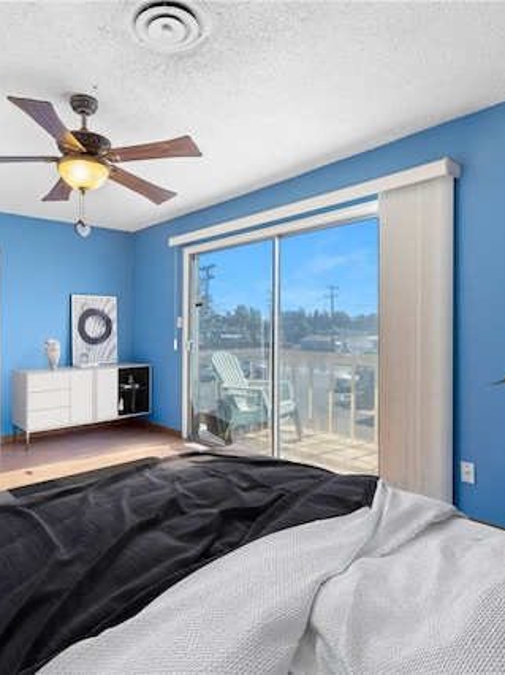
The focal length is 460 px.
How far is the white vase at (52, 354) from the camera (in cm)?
491.8
